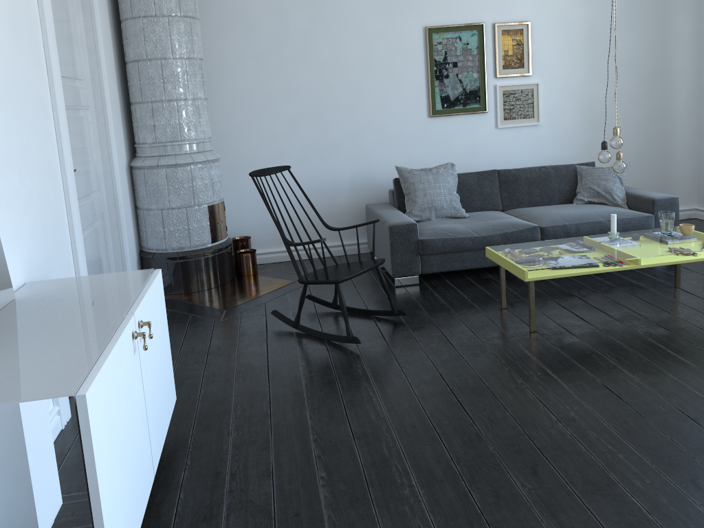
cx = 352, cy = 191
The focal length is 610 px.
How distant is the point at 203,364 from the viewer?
11.2 feet

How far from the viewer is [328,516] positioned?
207 cm

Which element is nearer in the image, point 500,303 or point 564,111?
point 500,303

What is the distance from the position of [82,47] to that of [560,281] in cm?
369

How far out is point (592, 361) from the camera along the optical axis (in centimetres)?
309

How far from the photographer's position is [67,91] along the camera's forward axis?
11.7ft

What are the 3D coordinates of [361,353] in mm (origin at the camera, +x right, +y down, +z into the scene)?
(56, 909, 3400)

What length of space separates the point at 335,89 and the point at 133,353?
375cm

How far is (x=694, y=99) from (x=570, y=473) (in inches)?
196

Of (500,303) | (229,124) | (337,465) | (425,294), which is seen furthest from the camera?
(229,124)

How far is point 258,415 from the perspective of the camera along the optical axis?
110 inches

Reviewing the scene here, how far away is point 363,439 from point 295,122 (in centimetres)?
337

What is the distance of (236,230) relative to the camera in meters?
5.46

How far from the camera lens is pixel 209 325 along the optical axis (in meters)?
4.01

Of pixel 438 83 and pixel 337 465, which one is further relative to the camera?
pixel 438 83

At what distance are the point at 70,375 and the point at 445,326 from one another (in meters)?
6.25

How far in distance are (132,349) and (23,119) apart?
4.38ft

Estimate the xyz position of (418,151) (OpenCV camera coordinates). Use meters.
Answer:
(0.62, -0.37, 5.63)

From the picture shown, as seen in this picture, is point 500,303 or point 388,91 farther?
point 388,91

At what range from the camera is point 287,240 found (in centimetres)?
372

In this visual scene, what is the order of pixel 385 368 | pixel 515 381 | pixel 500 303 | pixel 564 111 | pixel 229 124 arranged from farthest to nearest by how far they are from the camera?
pixel 564 111, pixel 229 124, pixel 500 303, pixel 385 368, pixel 515 381

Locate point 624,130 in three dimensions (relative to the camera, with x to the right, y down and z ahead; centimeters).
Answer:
(266, -60, 592)

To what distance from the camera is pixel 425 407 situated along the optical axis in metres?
2.76
